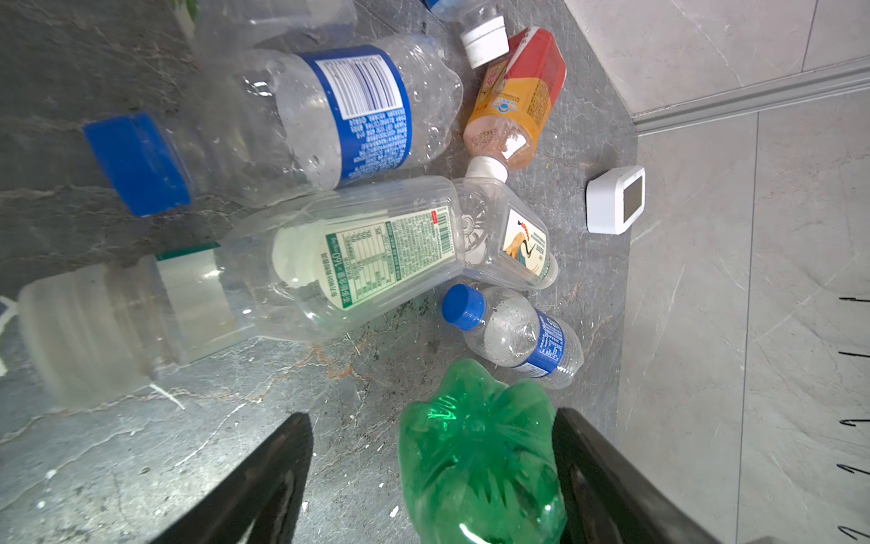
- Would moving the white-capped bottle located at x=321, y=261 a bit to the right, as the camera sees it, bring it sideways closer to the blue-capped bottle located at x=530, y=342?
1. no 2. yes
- 2
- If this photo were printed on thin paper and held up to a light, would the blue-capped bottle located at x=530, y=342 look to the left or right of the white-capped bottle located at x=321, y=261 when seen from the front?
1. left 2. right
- 2
